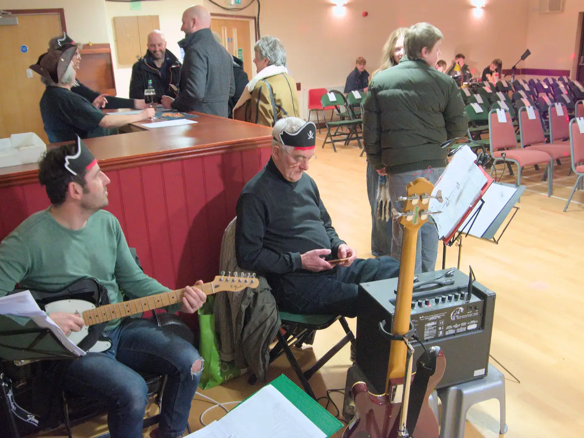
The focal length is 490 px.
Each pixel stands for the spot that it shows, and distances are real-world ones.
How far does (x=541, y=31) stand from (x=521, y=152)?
9.58 m

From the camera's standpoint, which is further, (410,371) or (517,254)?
(517,254)

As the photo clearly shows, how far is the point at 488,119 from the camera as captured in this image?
17.0 feet

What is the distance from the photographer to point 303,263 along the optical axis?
213 centimetres

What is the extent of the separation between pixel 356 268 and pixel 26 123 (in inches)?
252

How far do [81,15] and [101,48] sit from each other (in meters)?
0.49

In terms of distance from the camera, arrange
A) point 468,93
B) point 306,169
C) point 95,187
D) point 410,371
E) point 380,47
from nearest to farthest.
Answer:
point 410,371, point 95,187, point 306,169, point 468,93, point 380,47

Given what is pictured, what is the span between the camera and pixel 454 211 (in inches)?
76.1

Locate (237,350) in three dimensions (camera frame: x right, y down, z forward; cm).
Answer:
(-26, 62, 232)

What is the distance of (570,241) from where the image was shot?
4039 mm

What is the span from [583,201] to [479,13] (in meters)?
8.88

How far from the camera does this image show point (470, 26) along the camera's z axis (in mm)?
12086

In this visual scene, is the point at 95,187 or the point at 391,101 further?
the point at 391,101

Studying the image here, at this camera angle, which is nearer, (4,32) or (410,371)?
(410,371)

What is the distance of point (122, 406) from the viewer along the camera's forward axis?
168 centimetres

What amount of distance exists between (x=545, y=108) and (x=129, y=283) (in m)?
6.81

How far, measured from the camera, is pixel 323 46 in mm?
9884

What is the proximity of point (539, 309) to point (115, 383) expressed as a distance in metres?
2.50

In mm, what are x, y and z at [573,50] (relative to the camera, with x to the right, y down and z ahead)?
(6853, -4113, 11934)

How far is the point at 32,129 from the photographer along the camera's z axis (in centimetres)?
712

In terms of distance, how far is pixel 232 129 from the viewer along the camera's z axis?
8.94 feet

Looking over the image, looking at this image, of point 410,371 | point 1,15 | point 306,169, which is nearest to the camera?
point 410,371

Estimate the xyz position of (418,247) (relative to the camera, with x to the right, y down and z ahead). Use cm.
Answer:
(73, 17, 284)
